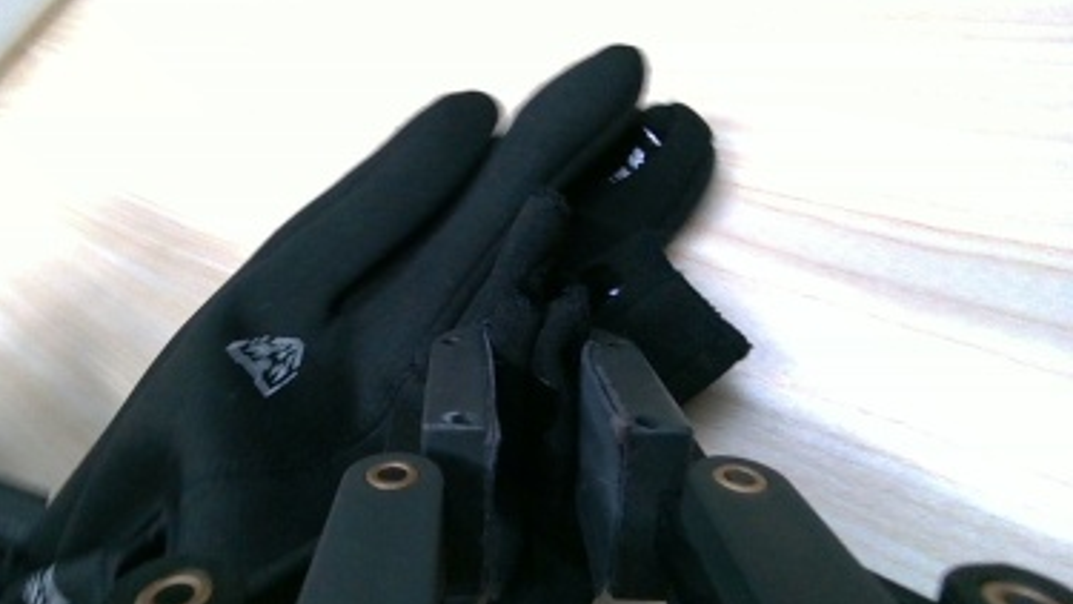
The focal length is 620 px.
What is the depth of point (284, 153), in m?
0.215
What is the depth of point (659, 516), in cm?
7.3
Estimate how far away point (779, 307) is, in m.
0.130
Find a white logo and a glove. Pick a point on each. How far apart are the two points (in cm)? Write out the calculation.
White logo: pixel (270, 353), depth ~ 13.9 cm
Glove: pixel (278, 390), depth ~ 13.1 cm
Gap across the image ~ 0.9 cm
Depth gap = 13.9 - 13.1 = 0.8 cm
Straight-line distance = sqrt(gap across the image**2 + depth gap**2) = sqrt(0.9**2 + 0.8**2) = 1.2 cm
